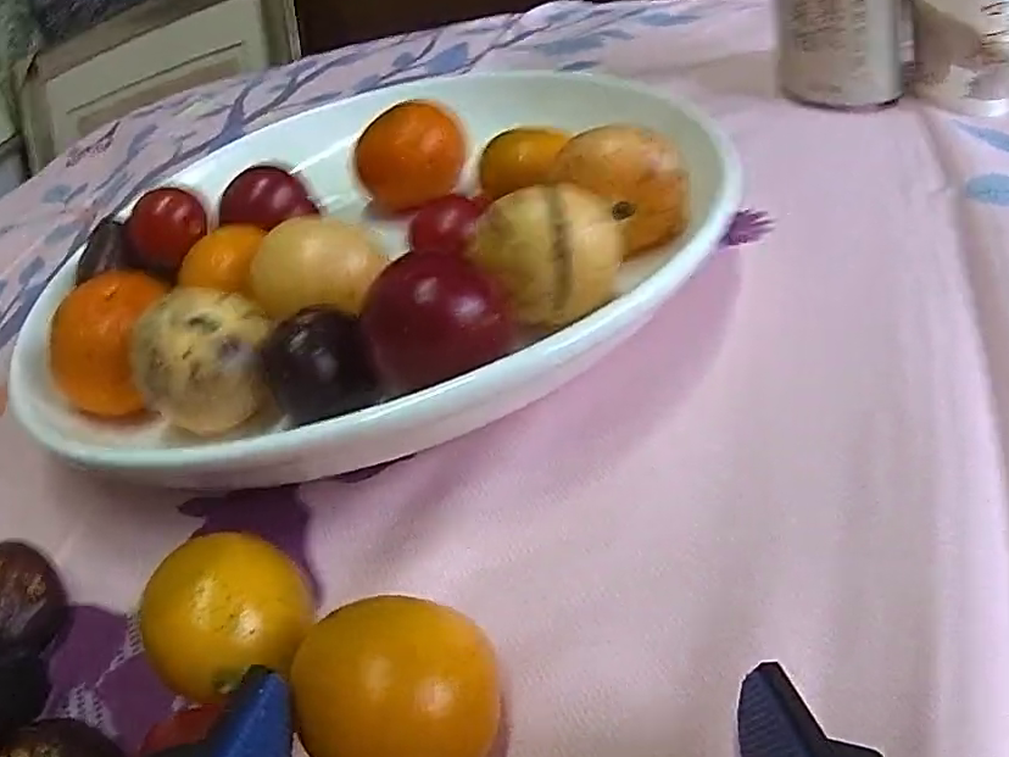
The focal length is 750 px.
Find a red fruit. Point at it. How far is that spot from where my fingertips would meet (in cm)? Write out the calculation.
Where the fingertips would meet: pixel (525, 689), depth: about 12.9 cm
Red fruit: pixel (436, 318), depth: about 16.7 cm
Ahead = object depth - fingertip depth = 16.7 - 12.9 = 3.8 cm
Right of the fingertips: about -2.0 cm
Down from the fingertips: about -7.4 cm
Total distance = sqrt(ahead^2 + right^2 + down^2) = sqrt(3.8^2 + (-2.0)^2 + (-7.4)^2) = 8.6 cm
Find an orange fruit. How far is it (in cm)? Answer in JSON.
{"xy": [395, 682], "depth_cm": 11.6}
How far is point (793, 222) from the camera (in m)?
0.241
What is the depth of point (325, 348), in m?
0.183
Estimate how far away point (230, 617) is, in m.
0.132
